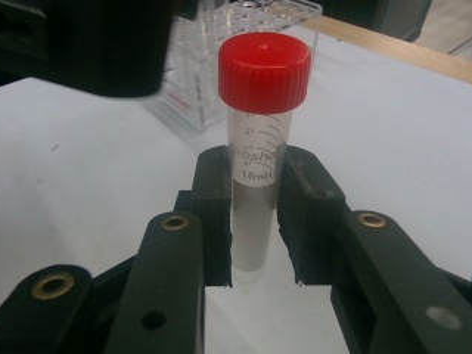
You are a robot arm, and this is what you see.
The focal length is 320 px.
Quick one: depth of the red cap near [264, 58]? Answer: Around 6 cm.
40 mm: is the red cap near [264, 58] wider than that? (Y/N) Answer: N.
